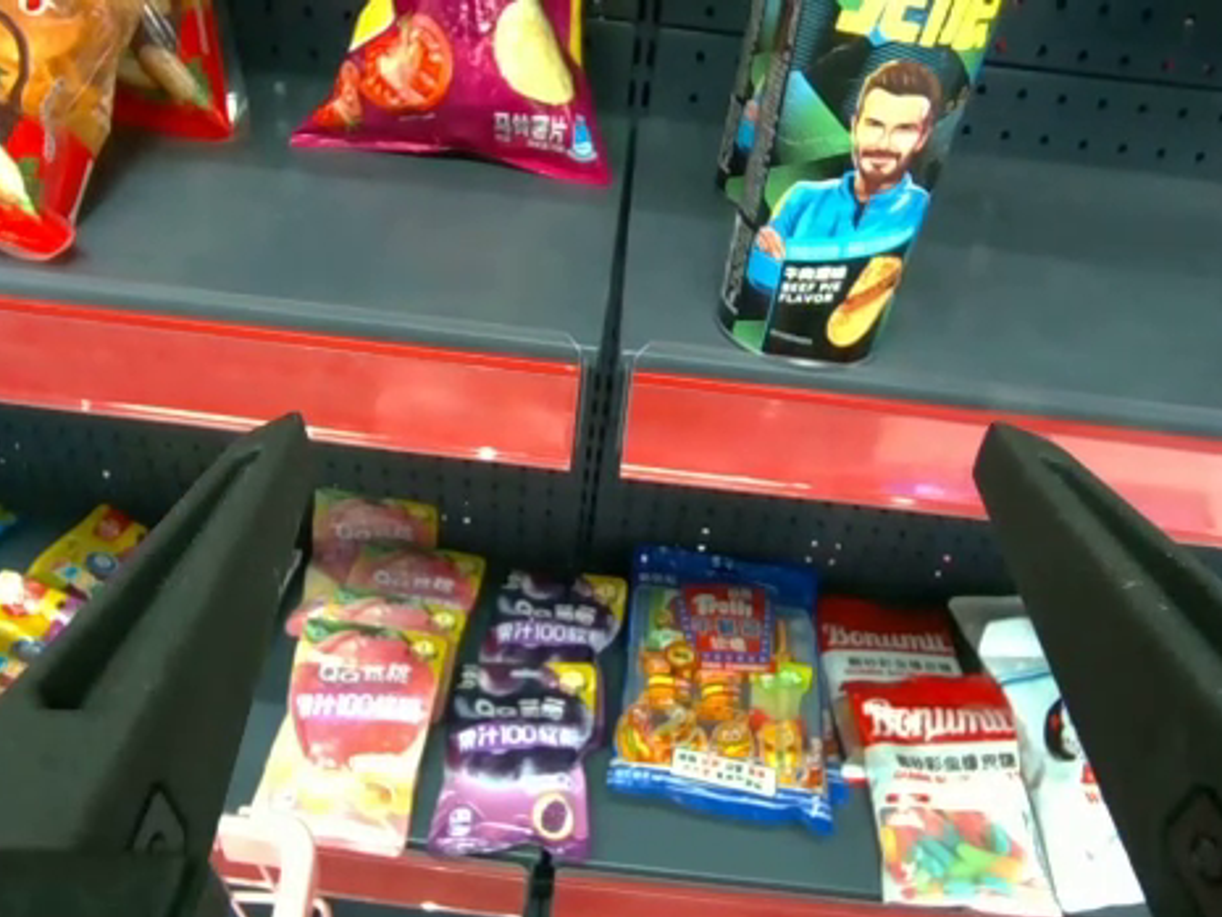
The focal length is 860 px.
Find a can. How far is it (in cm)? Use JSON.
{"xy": [876, 64], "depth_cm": 26.0}
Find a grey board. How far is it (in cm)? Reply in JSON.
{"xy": [437, 250], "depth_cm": 36.9}
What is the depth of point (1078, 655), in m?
0.101
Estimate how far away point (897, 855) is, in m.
0.602
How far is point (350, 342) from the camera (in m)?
0.308
